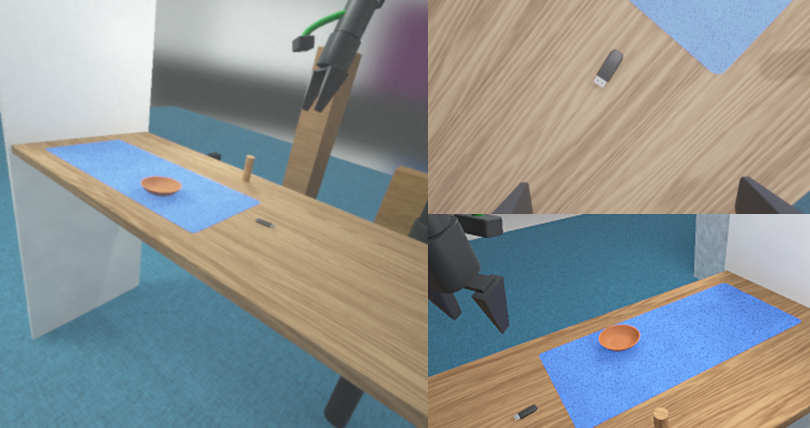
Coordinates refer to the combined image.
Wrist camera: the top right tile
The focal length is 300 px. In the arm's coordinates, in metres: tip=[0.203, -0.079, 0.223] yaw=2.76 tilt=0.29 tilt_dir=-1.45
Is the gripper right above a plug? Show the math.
Plug: pixel (608, 68)
Where the gripper would land: (644, 108)
Gap right in the image ≈ -0.042 m
Gap up in the image ≈ 0.051 m
Image right, in the arm's axes = (cos(yaw), sin(yaw)) = (cos(2.76), sin(2.76)) = (-0.928, 0.372)
Image up, in the arm's axes = (-sin(yaw), cos(yaw)) = (-0.372, -0.928)
Move = gap right × image right + gap up × image up = -0.042 × (-0.928, 0.372) + 0.051 × (-0.372, -0.928) = (0.020, -0.063) m
Goal = tip + move = (0.203, -0.079) + (0.020, -0.063) = (0.223, -0.142) m
Distance to move = √(0.020² + (-0.063)²) = 0.066 m
Lined up (within 0.02 m)? 0.066 ≥ 0.02, so no
